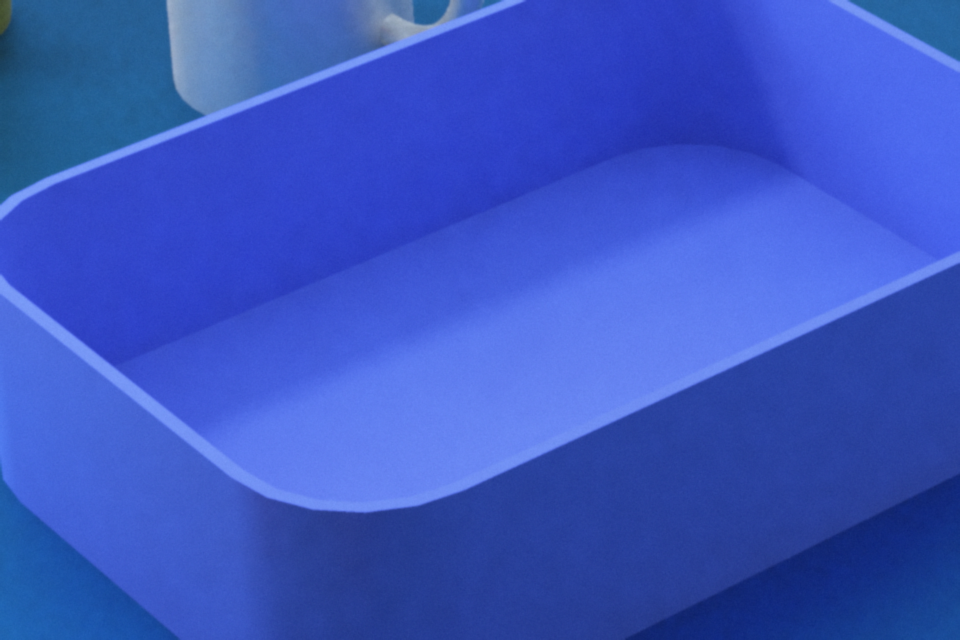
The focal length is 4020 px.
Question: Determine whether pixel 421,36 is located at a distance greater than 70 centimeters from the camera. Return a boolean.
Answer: True

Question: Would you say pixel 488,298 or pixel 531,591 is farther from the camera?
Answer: Pixel 488,298

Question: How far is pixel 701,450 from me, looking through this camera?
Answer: Approx. 101.5 centimeters

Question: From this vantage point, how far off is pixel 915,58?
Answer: Approx. 114.4 centimeters

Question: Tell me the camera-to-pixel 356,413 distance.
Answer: Approx. 111.3 centimeters

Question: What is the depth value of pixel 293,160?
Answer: Approx. 114.6 centimeters

